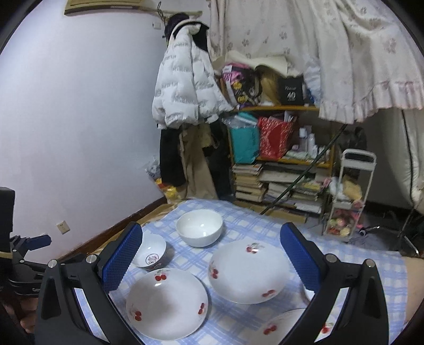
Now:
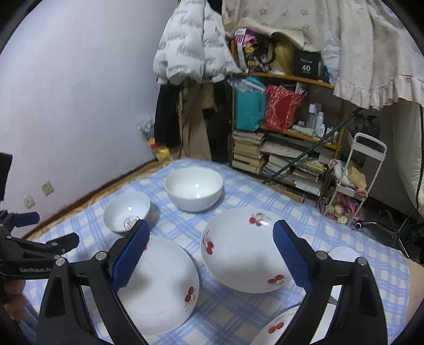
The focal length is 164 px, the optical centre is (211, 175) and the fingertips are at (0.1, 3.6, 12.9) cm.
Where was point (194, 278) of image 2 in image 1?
[204, 297]
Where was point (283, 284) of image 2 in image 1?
[274, 296]
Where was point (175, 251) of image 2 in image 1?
[188, 278]
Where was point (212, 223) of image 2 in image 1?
[216, 254]
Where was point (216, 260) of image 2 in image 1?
[220, 282]
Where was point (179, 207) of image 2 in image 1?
[189, 244]
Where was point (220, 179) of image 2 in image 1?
[220, 218]
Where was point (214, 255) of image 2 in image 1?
[218, 279]
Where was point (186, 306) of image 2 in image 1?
[199, 317]
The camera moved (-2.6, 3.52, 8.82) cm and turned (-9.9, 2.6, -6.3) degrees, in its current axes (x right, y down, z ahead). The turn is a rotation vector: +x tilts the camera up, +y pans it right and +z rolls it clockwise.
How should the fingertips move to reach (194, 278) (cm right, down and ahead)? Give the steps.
In image 1: (204, 297)
Lens distortion: too large to triangulate
Depth: about 21.4 cm
Right of the camera: about -2.7 cm
Down from the camera: about 15.8 cm
From the fingertips = (right, down, depth) - fingertips = (-2.7, 15.8, 21.4) - (0.1, 3.6, 12.9) = (-2.8, 12.2, 8.5) cm
Between the fingers? no
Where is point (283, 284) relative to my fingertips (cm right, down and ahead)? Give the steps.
In image 1: (274, 296)
Lens distortion: too large to triangulate
Depth: about 19.1 cm
Right of the camera: about 10.9 cm
Down from the camera: about 16.5 cm
From the fingertips = (right, down, depth) - fingertips = (10.9, 16.5, 19.1) - (0.1, 3.6, 12.9) = (10.8, 12.9, 6.2) cm
Between the fingers? no
